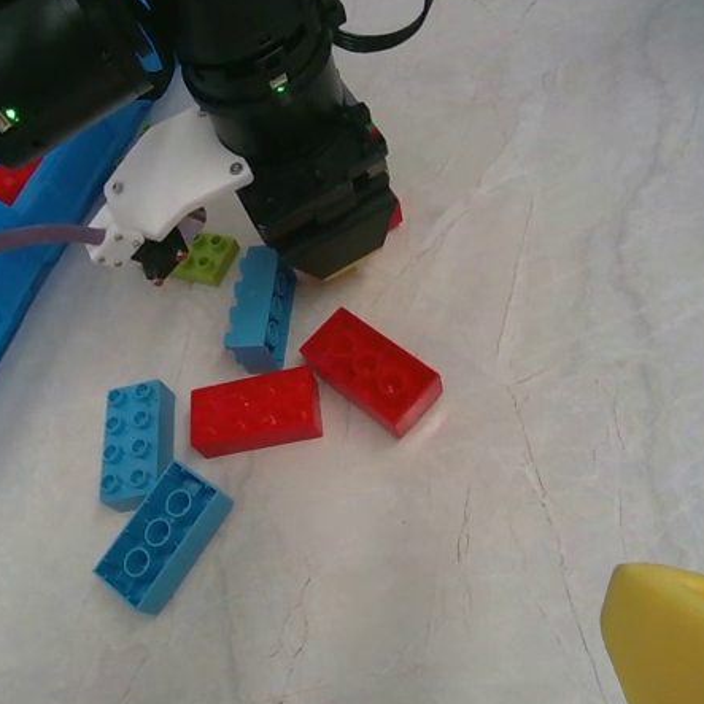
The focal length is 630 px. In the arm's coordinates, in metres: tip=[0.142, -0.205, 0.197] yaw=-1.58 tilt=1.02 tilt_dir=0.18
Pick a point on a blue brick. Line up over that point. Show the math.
Blue brick: at (174, 526)
Going straight down, the gripper lands at: (431, 681)
Error right in the picture ≈ -0.109 m
Error up in the picture ≈ 0.067 m
Picture right, in the arm's axes = (cos(yaw), sin(yaw)) = (cos(-1.58), sin(-1.58)) = (-0.009, -1.000)
Picture up, in the arm's axes = (-sin(yaw), cos(yaw)) = (1.000, -0.009)
Move = error right · picture right + error up · picture up = -0.109 · (-0.009, -1.000) + 0.067 · (1.000, -0.009) = (0.068, 0.108) m
Target = tip + move = (0.142, -0.205) + (0.068, 0.108) = (0.210, -0.097) m
Length of the move = √(0.068² + 0.108²) = 0.128 m
Already lined up (within 0.02 m)? 0.128 ≥ 0.02, so no
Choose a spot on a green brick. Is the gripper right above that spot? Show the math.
Green brick: at (212, 250)
Going straight down, the gripper lands at: (431, 681)
Error right in the picture ≈ -0.100 m
Error up in the picture ≈ 0.237 m
Picture right, in the arm's axes = (cos(yaw), sin(yaw)) = (cos(-1.58), sin(-1.58)) = (-0.009, -1.000)
Picture up, in the arm's axes = (-sin(yaw), cos(yaw)) = (1.000, -0.009)
Move = error right · picture right + error up · picture up = -0.100 · (-0.009, -1.000) + 0.237 · (1.000, -0.009) = (0.238, 0.098) m
Target = tip + move = (0.142, -0.205) + (0.238, 0.098) = (0.380, -0.107) m
Length of the move = √(0.238² + 0.098²) = 0.257 m
Lined up (within 0.02 m)? 0.257 ≥ 0.02, so no
